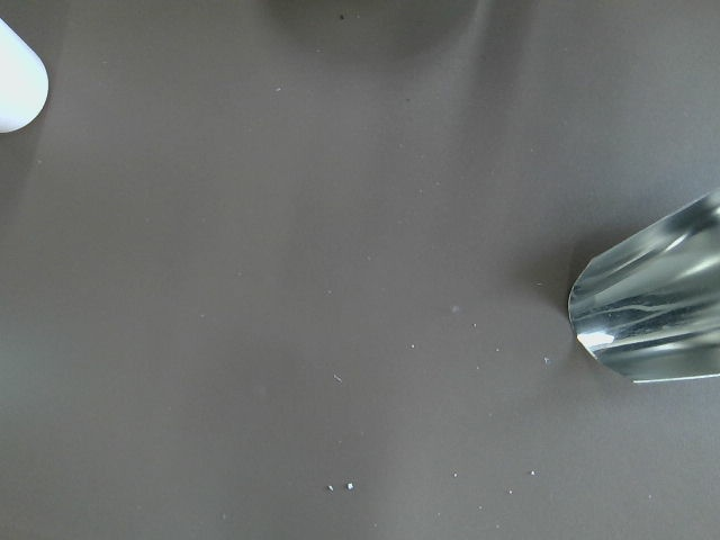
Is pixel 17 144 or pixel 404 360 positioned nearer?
pixel 404 360

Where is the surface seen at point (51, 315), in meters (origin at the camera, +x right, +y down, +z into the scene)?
(-0.185, 0.028, 0.310)

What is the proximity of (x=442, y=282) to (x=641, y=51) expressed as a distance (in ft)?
0.587

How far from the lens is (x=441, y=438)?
0.293 metres

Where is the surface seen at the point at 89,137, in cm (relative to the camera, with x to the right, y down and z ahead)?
(-16.6, -8.0, 31.7)

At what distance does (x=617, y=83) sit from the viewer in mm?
302

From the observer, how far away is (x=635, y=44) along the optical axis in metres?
0.303

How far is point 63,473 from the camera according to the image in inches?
11.94

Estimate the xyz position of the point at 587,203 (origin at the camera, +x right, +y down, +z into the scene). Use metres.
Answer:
(0.130, -0.037, 0.298)

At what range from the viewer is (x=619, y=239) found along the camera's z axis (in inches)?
11.68

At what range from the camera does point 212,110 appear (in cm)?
31.4

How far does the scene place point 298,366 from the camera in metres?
0.300

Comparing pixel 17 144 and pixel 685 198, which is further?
pixel 17 144

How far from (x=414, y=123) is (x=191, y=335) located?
0.181 m

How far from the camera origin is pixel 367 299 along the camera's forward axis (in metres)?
0.301

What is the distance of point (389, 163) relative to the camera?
1.004 ft

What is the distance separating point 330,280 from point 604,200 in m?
0.164

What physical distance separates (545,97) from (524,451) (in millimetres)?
204

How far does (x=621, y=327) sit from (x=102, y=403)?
0.298 meters

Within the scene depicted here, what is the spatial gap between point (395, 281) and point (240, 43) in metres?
0.173
